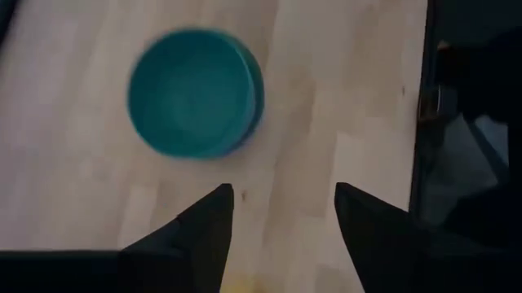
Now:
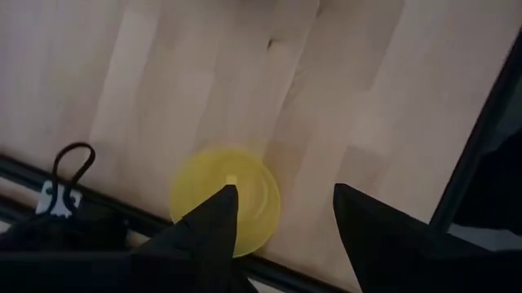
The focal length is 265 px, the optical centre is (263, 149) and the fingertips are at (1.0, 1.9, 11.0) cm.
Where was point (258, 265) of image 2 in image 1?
out of view
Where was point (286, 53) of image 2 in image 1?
[258, 201]
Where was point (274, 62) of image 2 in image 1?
[250, 209]
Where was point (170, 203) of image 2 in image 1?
out of view
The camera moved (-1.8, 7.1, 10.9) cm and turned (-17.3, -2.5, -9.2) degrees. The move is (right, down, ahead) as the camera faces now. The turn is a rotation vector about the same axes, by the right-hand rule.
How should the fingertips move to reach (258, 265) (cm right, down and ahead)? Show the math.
Match in image 1: out of view, so can't triangulate
Depth ≈ 31.3 cm
Right of the camera ≈ -0.6 cm
Down from the camera ≈ 13.9 cm
Offset = (right, down, depth) - fingertips = (-0.6, 13.9, 31.3) - (1.0, 1.9, 11.0) = (-1.6, 12.0, 20.3) cm
Is that point where the fingertips would close? no
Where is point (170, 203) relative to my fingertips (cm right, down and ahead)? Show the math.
Match in image 1: out of view, so can't triangulate
Depth ≈ 32.5 cm
Right of the camera = (x - centre x) * depth / focal length = (170 - 263) * 32.5 / 265 = -11.4 cm
Down from the camera = (y - centre y) * depth / focal length = (203 - 149) * 32.5 / 265 = 6.6 cm
Offset = (right, down, depth) - fingertips = (-11.4, 6.6, 32.5) - (1.0, 1.9, 11.0) = (-12.4, 4.7, 21.5) cm
Is that point where the fingertips would close? no
